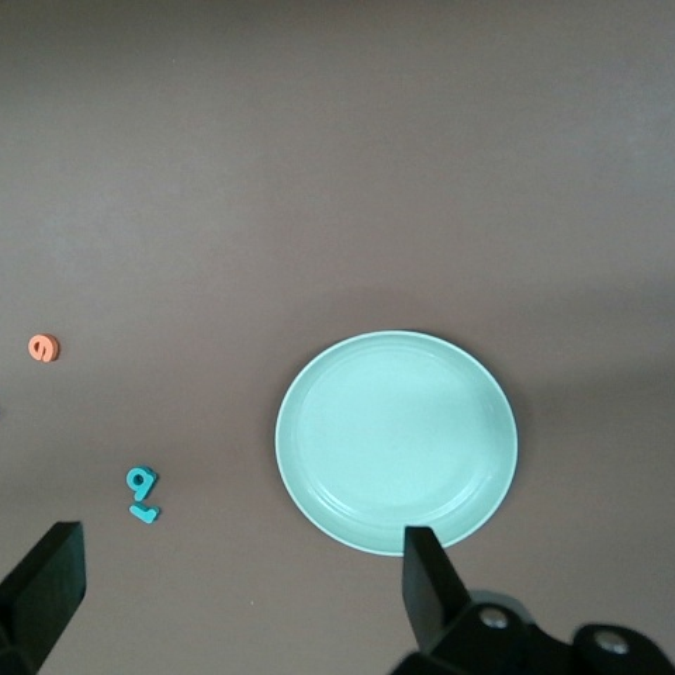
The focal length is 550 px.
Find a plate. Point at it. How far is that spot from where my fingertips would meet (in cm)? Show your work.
Where the fingertips would meet: pixel (249, 537), depth ≈ 16.4 cm
Plate: pixel (395, 432), depth ≈ 47.2 cm
Forward = object depth - fingertip depth = 47.2 - 16.4 = 30.8 cm
Right of the fingertips ≈ 10.7 cm
Down from the fingertips ≈ 2.0 cm
Straight-line distance = √(forward² + right² + down²) = √(30.8² + 10.7² + 2.0²) = 32.7 cm
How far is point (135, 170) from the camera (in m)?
0.473
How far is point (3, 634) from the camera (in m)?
0.104
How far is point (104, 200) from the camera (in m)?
0.482
